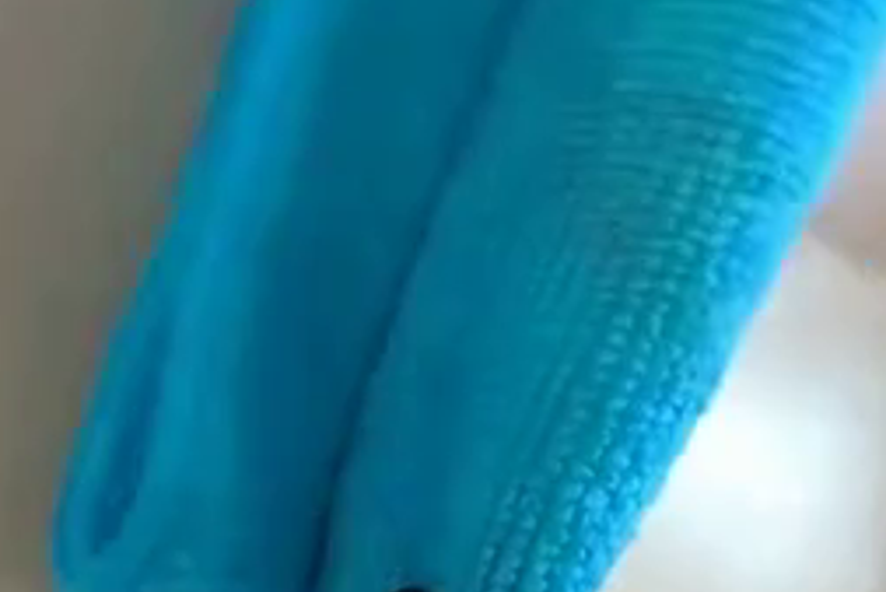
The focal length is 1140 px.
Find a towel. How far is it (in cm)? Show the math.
Position in the image: (565, 26)
Edges: (188, 169), (720, 378)
Size in the image = sqrt((720 - 188)**2 + (378 - 169)**2) = 572 px
Real size ~ 5.0 cm
Distance from the camera = focal length * real size / size in the image = 1140 * 5.0 / 572 = 10.0 cm
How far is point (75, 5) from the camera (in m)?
0.09
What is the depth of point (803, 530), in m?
0.16
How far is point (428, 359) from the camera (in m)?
0.10
